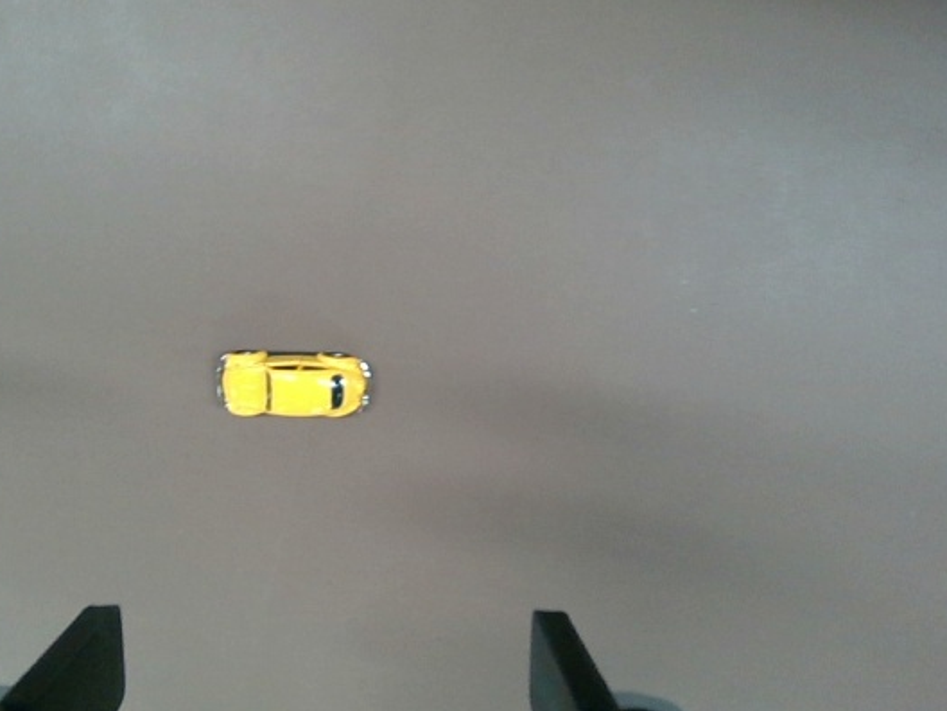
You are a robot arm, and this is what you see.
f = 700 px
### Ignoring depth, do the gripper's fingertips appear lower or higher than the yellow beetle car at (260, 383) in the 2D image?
lower

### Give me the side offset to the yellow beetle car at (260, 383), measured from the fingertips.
2.8 inches to the left

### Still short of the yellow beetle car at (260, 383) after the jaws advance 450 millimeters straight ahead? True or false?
false

